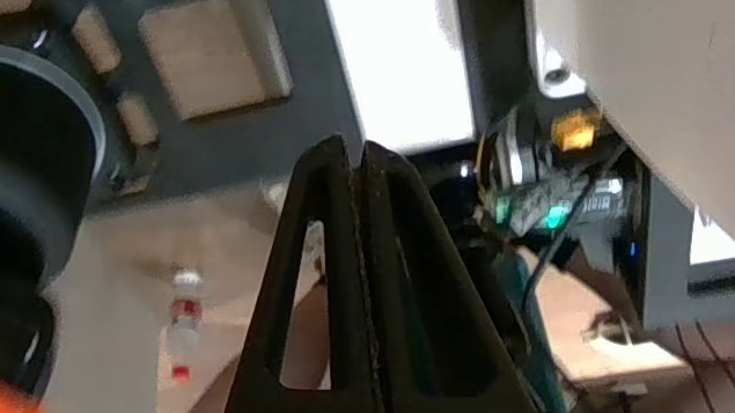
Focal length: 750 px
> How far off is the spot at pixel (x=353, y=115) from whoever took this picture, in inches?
13.9 in
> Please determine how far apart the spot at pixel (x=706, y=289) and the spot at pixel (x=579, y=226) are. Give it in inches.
3.0 in
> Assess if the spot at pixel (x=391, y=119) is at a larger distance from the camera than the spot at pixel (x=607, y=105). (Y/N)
Y
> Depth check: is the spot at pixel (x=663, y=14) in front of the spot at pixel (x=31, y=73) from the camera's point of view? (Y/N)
Y
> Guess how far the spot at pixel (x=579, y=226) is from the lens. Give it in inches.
15.5 in
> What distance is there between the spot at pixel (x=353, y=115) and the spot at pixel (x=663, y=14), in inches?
5.9 in
